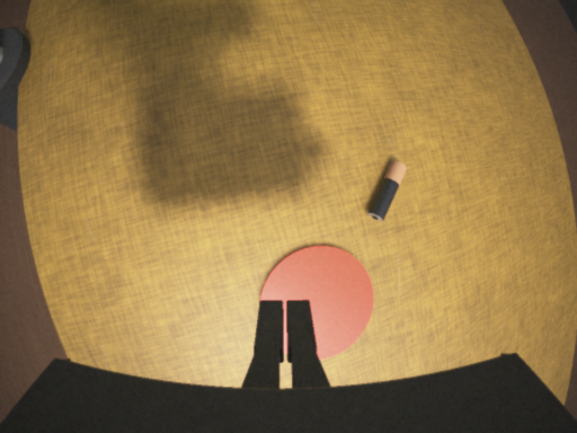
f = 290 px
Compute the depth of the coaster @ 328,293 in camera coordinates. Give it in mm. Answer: ~219 mm
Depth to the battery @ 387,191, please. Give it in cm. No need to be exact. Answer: ~22 cm
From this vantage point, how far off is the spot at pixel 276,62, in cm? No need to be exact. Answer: ~22 cm
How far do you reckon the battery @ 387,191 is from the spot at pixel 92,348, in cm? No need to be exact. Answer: ~27 cm
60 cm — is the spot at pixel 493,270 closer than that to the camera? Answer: yes
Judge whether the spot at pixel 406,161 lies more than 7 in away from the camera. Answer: yes
